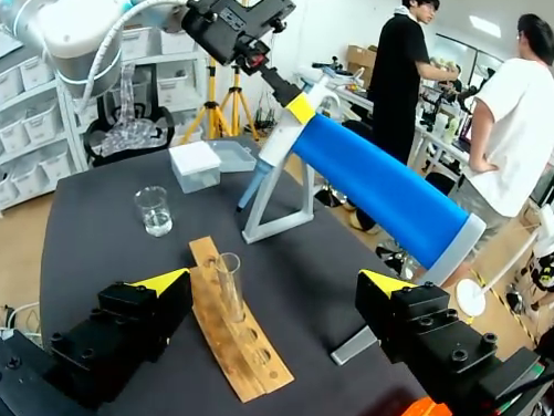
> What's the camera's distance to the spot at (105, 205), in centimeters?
Close to 46.4 cm.
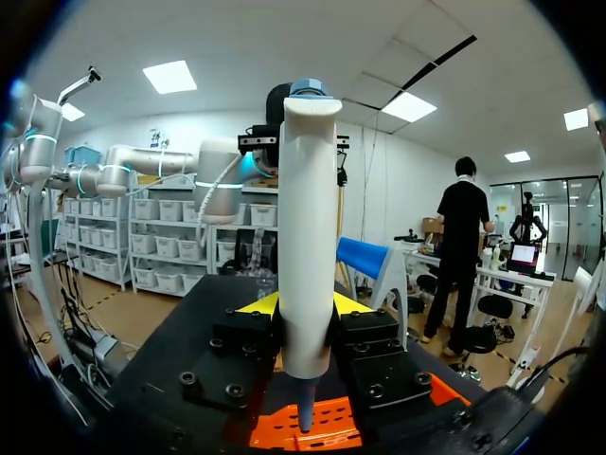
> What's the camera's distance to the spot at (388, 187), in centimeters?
Close to 301.7 cm.
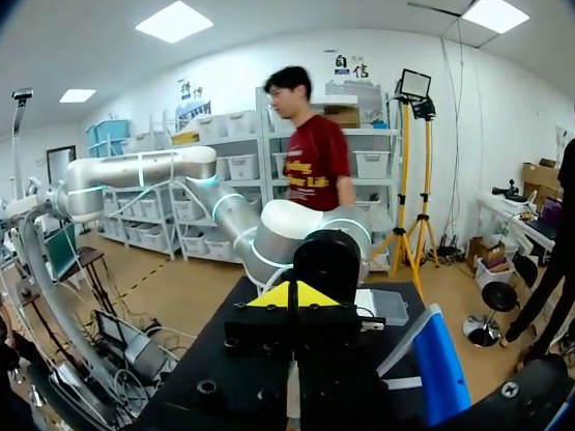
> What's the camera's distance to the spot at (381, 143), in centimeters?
Close to 196.6 cm.
